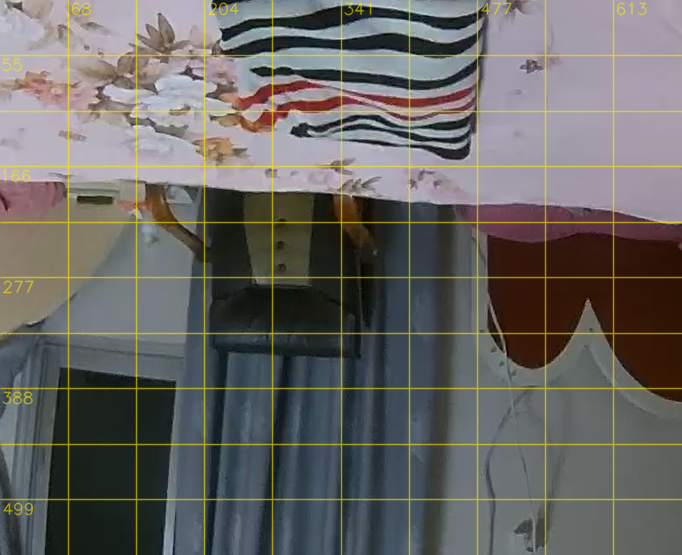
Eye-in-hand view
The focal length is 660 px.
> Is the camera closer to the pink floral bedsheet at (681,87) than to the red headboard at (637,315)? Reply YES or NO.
YES
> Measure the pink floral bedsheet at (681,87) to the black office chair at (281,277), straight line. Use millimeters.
1411 millimeters
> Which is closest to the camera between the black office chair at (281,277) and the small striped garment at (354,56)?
The small striped garment
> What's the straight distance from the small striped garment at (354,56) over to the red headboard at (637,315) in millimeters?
1826 millimeters
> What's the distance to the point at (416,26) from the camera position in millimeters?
493 millimeters
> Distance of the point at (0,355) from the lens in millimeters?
2060 millimeters
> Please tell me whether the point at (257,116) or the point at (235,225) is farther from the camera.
The point at (235,225)
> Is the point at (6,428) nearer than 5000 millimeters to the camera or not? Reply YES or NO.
YES
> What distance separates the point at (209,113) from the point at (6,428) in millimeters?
1829 millimeters
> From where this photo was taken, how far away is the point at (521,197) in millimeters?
940 millimeters
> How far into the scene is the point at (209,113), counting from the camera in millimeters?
743 millimeters
